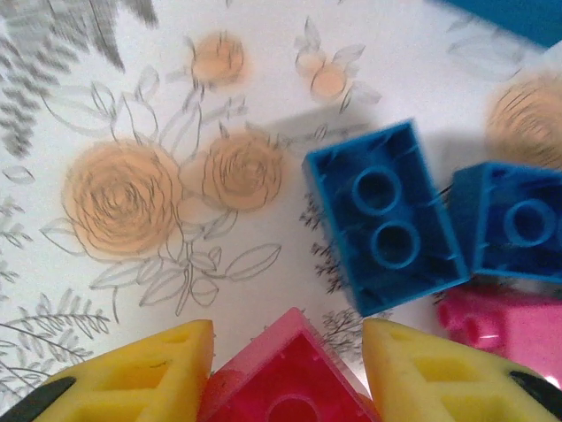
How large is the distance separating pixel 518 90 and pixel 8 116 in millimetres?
177

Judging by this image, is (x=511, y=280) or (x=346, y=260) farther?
(x=511, y=280)

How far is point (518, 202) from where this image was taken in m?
0.097

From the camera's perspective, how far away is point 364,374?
0.377 feet

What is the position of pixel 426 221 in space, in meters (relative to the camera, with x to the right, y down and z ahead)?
(0.042, 0.003, 0.100)

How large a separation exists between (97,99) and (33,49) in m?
0.028

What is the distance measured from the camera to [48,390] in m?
0.061

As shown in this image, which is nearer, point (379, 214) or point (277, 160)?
point (379, 214)

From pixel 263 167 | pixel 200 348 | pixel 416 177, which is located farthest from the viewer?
pixel 263 167

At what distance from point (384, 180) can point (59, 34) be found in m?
0.120

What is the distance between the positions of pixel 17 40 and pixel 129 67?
39 mm

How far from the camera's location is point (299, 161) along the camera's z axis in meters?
0.118

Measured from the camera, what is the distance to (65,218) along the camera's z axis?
0.116 meters

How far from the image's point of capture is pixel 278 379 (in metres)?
0.076

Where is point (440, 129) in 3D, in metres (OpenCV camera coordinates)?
(0.056, -0.028, 0.119)

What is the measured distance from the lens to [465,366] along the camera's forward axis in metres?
0.067

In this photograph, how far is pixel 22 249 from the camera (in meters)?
0.115
